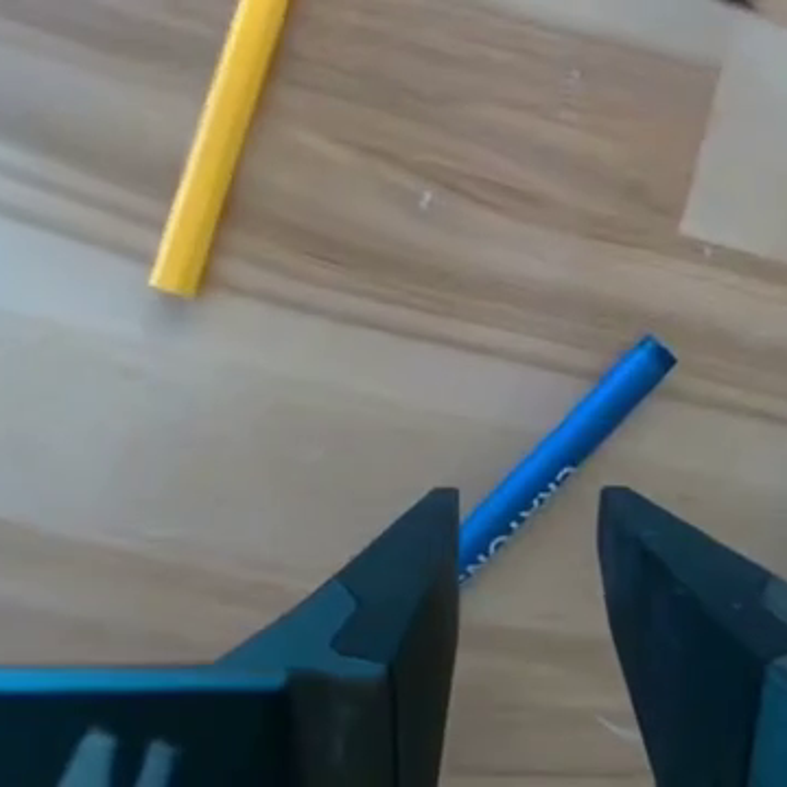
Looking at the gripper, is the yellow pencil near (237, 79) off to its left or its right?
left
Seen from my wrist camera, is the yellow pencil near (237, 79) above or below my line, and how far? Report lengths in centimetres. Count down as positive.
-6.4
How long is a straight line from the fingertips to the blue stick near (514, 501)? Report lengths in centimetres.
2.0
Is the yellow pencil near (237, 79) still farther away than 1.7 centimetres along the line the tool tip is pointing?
yes
